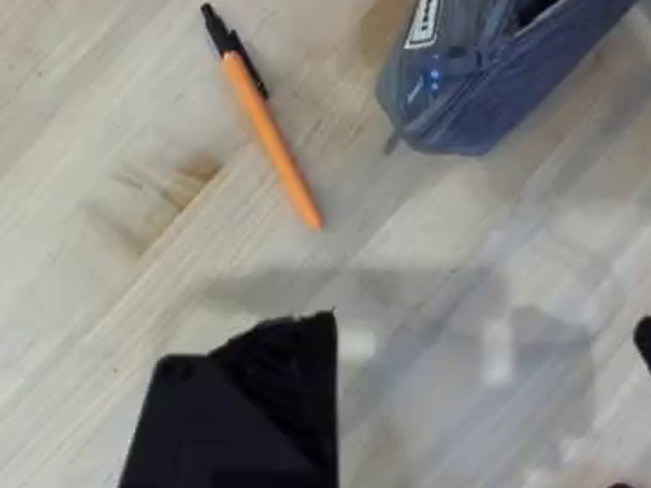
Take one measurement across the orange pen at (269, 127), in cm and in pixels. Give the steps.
True size ≈ 14.7 cm
Edge pixels: (206, 3), (320, 228)
Size in the image = √((320 − 206)² + (228 − 3)²) = 252 px
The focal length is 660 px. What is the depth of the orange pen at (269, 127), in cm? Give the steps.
Depth = focal length × true size / size in the image = 660 × 14.7 / 252 = 38.5 cm
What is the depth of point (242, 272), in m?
0.38
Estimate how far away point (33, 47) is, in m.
0.38
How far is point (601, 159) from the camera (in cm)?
38.6
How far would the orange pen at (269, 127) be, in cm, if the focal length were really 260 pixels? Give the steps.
Depth = focal length × true size / size in the image = 260 × 14.7 / 252 = 15.2 cm
